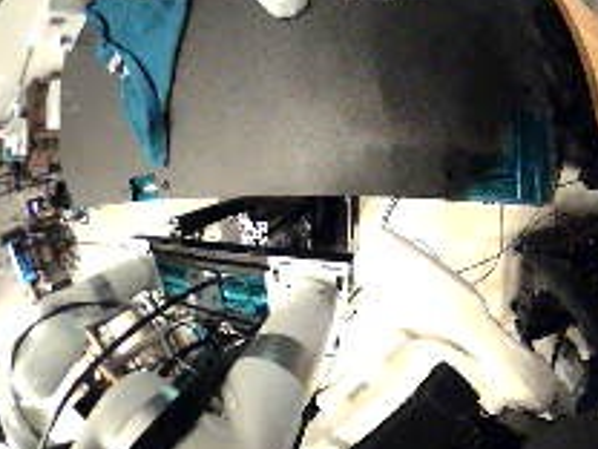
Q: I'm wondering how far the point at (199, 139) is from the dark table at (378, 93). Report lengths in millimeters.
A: 220 mm
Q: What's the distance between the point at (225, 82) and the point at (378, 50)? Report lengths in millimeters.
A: 175 mm
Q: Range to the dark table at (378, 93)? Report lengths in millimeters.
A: 179 mm
